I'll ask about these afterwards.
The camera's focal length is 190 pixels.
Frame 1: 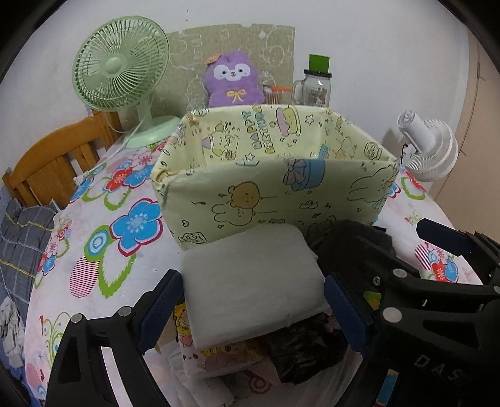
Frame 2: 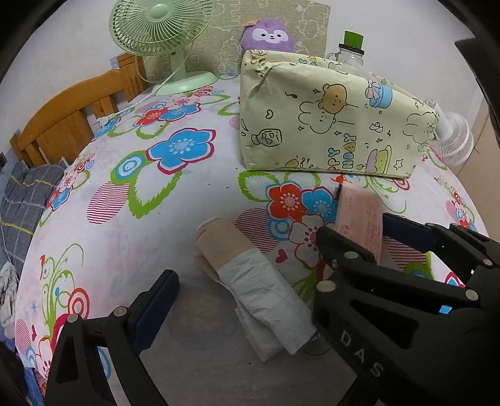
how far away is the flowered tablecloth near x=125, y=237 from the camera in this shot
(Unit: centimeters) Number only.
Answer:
13.0
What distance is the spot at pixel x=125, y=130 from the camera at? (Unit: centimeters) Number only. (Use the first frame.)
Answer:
48.1
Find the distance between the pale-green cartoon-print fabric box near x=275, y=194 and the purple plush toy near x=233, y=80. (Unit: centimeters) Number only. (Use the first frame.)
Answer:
39.6
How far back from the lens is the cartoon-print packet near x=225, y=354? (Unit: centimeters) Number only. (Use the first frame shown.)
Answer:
9.4
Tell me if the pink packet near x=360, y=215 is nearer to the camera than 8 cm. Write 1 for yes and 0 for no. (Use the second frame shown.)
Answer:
0
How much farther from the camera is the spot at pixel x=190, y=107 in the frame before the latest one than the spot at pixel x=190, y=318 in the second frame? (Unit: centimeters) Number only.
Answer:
38.8
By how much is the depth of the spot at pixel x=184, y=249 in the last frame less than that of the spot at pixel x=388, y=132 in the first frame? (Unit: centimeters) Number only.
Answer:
48.4
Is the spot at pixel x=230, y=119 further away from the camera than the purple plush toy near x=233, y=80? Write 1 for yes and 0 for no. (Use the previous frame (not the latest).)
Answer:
0
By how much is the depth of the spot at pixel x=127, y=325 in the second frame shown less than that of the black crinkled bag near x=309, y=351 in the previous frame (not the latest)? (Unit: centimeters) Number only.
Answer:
2.5
